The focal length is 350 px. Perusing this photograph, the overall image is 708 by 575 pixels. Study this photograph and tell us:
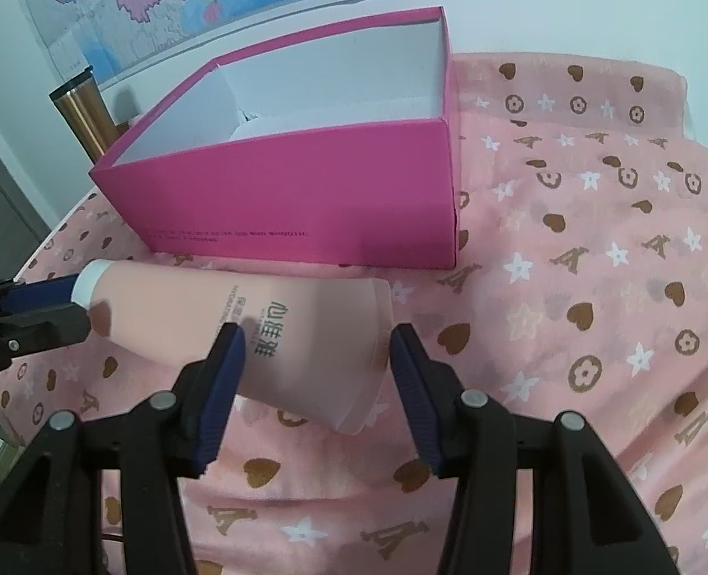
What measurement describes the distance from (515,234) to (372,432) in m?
0.151

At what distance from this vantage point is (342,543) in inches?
5.05

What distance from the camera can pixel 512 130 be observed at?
29.2 centimetres

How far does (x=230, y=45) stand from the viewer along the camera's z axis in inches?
14.76

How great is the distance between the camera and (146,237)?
0.290 m

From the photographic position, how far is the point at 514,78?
0.295 meters

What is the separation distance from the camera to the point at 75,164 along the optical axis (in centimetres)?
73.8

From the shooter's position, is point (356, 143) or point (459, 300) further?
point (459, 300)

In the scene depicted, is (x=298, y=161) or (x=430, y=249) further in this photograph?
(x=430, y=249)

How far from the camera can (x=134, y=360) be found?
226 millimetres

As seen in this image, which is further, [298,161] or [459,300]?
[459,300]

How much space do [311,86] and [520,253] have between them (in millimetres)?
309

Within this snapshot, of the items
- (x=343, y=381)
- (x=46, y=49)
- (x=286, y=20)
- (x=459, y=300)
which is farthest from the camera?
(x=46, y=49)

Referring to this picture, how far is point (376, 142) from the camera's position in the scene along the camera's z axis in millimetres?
153

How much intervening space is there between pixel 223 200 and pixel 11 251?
1.435 m

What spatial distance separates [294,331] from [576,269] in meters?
0.174

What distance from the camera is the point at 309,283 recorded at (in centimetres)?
13.6

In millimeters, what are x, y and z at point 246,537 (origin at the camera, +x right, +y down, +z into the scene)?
(-46, 123, 134)

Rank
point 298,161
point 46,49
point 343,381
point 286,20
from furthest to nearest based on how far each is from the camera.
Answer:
point 46,49
point 286,20
point 298,161
point 343,381

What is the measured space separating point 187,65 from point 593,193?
1.791ft

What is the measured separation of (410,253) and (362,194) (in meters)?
0.052

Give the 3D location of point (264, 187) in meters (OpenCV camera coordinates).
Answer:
(-0.052, -0.058, 0.196)

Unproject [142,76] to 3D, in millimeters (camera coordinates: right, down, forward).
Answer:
(-359, -357, 445)
